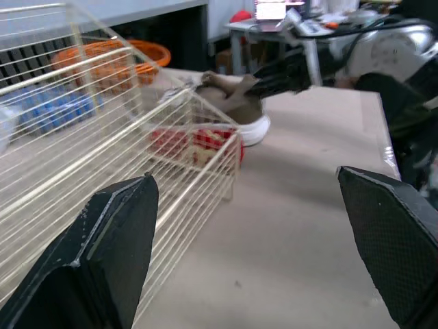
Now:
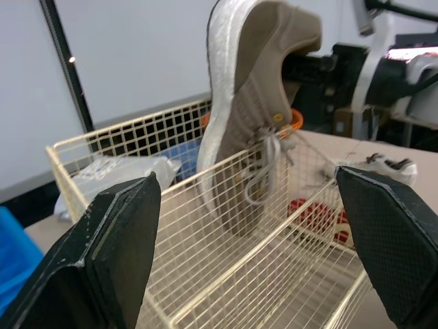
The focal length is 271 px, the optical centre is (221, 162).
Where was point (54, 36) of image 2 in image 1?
out of view
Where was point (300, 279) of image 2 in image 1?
hidden
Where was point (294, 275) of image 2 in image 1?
hidden
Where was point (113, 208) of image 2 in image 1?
on the gripper
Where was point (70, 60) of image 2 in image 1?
out of view
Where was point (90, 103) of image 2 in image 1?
out of view
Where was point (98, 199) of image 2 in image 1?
on the gripper
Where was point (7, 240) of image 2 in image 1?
out of view
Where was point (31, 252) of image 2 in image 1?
out of view
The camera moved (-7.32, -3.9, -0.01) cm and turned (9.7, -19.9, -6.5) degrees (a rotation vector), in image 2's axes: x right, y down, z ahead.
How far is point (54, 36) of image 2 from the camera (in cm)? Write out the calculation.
In image 1: out of view, so can't triangulate
Depth by eye ≈ 61.1 cm
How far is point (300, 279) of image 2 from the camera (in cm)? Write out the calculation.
In image 1: hidden, so can't triangulate
Depth by eye ≈ 34.6 cm
